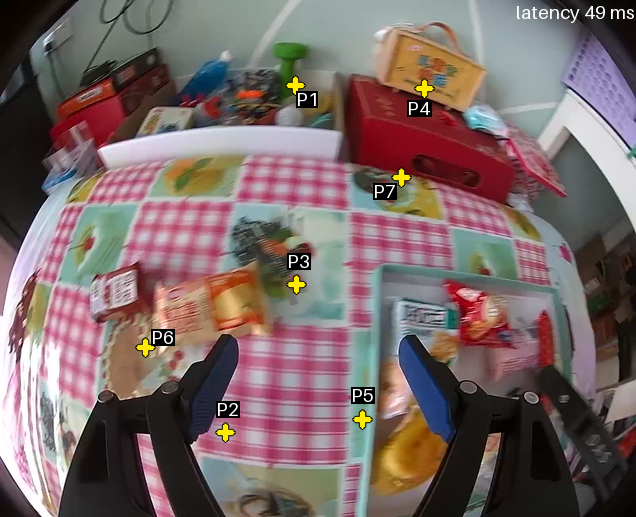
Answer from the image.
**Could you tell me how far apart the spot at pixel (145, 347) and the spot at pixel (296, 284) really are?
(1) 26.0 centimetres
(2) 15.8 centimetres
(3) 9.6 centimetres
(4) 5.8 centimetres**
2

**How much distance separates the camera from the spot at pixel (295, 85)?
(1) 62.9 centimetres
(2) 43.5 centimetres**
2

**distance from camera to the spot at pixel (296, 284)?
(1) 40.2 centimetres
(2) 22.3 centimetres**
2

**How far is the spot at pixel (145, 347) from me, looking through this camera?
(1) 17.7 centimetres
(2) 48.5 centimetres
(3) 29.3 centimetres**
1

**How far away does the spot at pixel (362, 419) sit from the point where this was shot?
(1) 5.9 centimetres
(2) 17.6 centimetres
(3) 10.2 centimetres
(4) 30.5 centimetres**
2

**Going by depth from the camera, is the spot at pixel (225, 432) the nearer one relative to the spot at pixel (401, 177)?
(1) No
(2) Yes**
2

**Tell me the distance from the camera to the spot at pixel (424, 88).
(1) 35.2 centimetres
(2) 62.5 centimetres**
1

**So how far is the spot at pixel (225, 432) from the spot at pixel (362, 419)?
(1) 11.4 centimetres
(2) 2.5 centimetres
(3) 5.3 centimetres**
1

